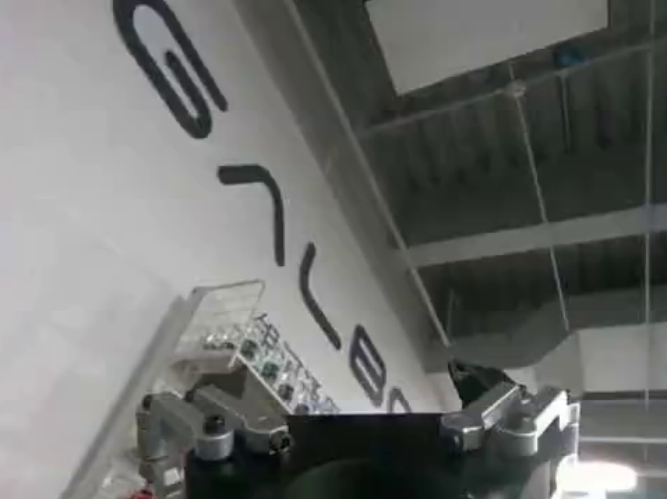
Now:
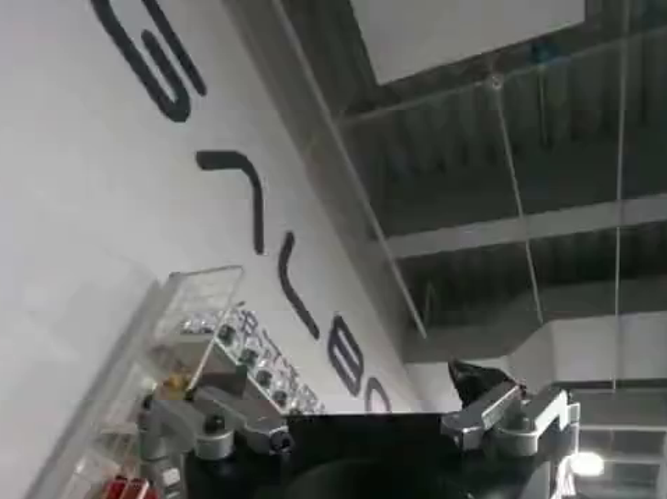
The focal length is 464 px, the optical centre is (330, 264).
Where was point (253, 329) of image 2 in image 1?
[274, 342]
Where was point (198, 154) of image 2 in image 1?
[220, 168]
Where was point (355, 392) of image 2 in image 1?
[377, 403]
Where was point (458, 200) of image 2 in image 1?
[480, 207]
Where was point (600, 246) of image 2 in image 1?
[629, 252]
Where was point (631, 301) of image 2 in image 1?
[663, 310]
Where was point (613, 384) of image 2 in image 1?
[645, 395]
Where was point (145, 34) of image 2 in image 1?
[168, 54]
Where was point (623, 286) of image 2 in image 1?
[653, 294]
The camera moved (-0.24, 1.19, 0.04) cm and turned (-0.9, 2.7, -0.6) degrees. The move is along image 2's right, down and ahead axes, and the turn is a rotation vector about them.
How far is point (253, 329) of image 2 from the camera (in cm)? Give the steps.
Same point in image 1: (274, 342)
Lens distortion: small
Without the rotation = (274, 342) rotated by (0.9, -2.7, 0.6) degrees = (251, 334)
Parallax in y = 334 - 329 = 5 px, too small to triangulate
Depth ≈ 113.2 cm
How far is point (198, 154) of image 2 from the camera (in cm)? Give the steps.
Same point in image 1: (220, 168)
Lens distortion: small
Without the rotation = (220, 168) rotated by (0.9, -2.7, 0.6) degrees = (197, 158)
Parallax in y = 158 - 154 = 4 px, too small to triangulate
Depth ≈ 102.5 cm
